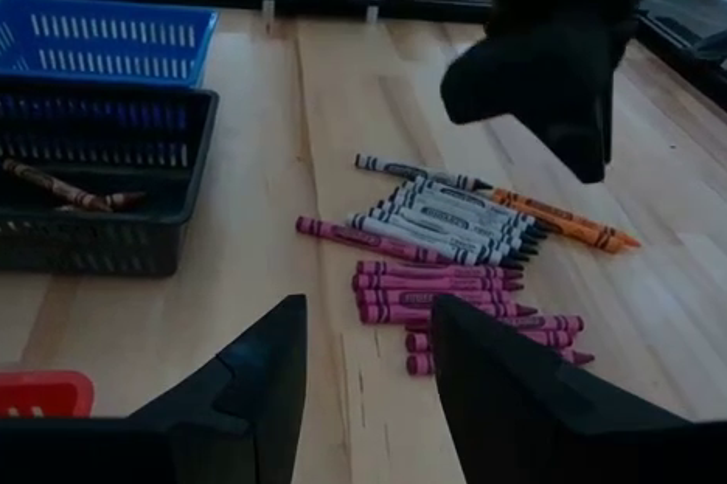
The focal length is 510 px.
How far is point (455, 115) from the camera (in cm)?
22.2
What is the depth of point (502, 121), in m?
0.404
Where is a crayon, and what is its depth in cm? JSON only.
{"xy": [313, 227], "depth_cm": 28.6}
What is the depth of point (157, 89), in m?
0.281
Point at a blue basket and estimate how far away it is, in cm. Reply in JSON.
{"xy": [41, 38], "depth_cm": 36.7}
